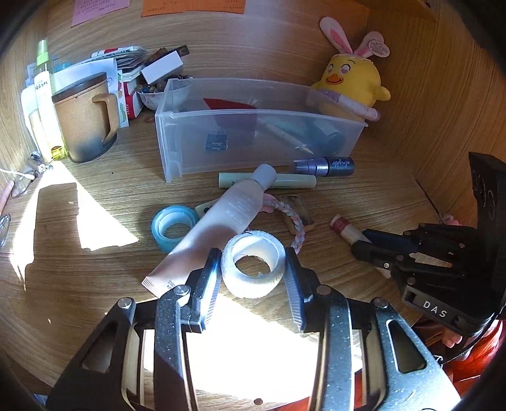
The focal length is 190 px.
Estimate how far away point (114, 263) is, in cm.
12.5
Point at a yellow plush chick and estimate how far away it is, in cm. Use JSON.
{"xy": [352, 76], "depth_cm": 28.5}
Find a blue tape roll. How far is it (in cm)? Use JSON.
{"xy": [174, 214], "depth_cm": 15.0}
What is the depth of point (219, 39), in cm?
28.8
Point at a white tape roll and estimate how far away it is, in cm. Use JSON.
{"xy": [261, 244], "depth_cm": 11.6}
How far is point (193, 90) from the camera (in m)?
0.26
